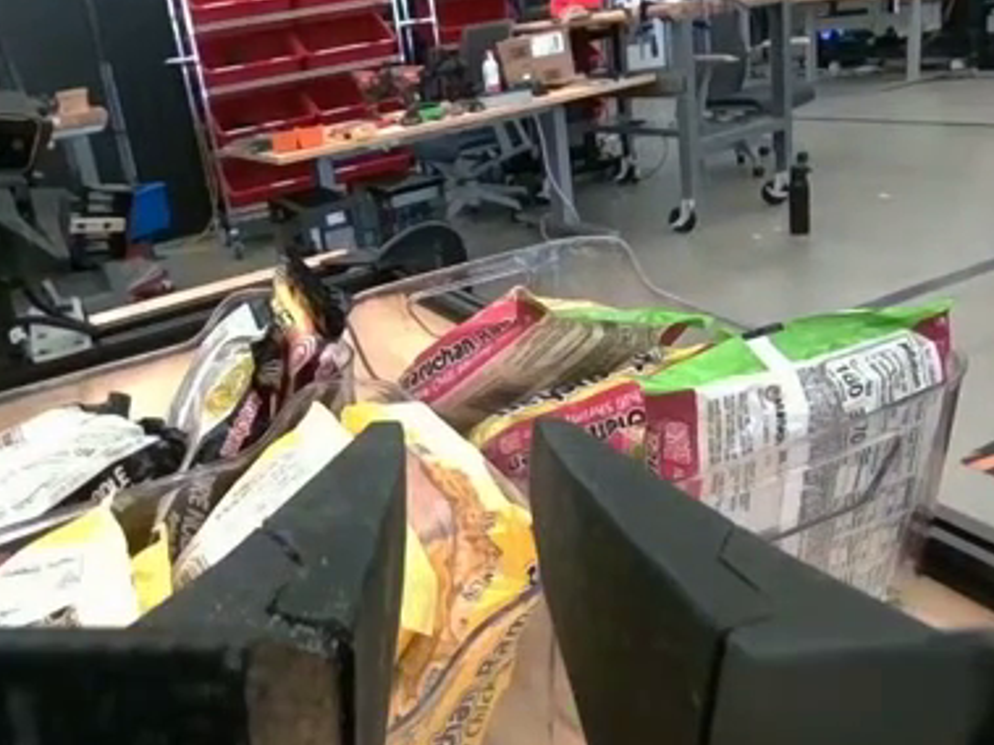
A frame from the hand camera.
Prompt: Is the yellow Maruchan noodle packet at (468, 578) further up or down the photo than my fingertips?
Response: In the photo, the yellow Maruchan noodle packet at (468, 578) appears further down.

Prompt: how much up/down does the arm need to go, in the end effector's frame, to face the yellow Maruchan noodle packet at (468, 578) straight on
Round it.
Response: Shift 10 cm down to line up.

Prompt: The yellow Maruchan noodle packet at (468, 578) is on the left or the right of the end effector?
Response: Pretty sure it's right.

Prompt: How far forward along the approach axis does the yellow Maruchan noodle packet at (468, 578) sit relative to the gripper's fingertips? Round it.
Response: It's 10 cm.

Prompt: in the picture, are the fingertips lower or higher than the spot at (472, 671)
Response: In the picture, the fingertips appear higher than the spot at (472, 671).

